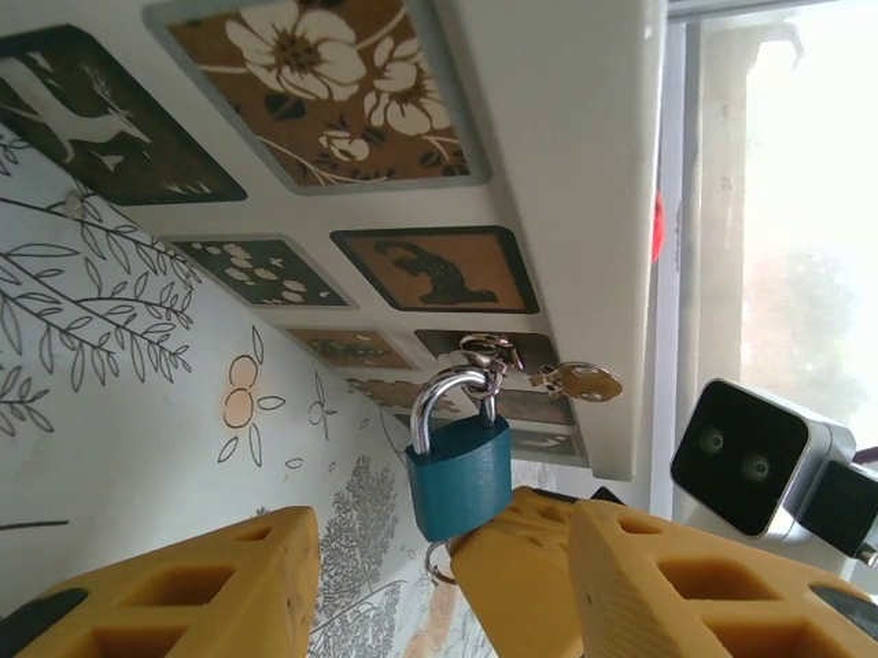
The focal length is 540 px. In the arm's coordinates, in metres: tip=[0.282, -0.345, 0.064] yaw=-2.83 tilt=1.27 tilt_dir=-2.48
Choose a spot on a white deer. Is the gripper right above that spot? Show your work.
White deer: at (69, 126)
Where the gripper would land: (202, 494)
Gap right in the image ≈ -0.030 m
Gap up in the image ≈ 0.065 m
Image right, in the arm's axes = (cos(yaw), sin(yaw)) = (cos(-2.83), sin(-2.83)) = (-0.952, -0.307)
Image up, in the arm's axes = (-sin(yaw), cos(yaw)) = (0.307, -0.952)
Move = gap right · image right + gap up · image up = -0.030 · (-0.952, -0.307) + 0.065 · (0.307, -0.952) = (0.049, -0.053) m
Target = tip + move = (0.282, -0.345) + (0.049, -0.053) = (0.331, -0.398) m
Length of the move = √(0.049² + (-0.053)²) = 0.072 m
Lined up (within 0.02 m)? 0.072 ≥ 0.02, so no
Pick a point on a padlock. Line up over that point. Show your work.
Padlock: at (458, 462)
Where the gripper would land: (202, 494)
Gap right in the image ≈ 0.027 m
Gap up in the image ≈ 0.002 m
Image right, in the arm's axes = (cos(yaw), sin(yaw)) = (cos(-2.83), sin(-2.83)) = (-0.952, -0.307)
Image up, in the arm's axes = (-sin(yaw), cos(yaw)) = (0.307, -0.952)
Move = gap right · image right + gap up · image up = 0.027 · (-0.952, -0.307) + 0.002 · (0.307, -0.952) = (-0.025, -0.010) m
Target = tip + move = (0.282, -0.345) + (-0.025, -0.010) = (0.257, -0.355) m
Length of the move = √((-0.025)² + (-0.010)²) = 0.027 m
Lined up before the move (within 0.02 m)? 0.027 ≥ 0.02, so no
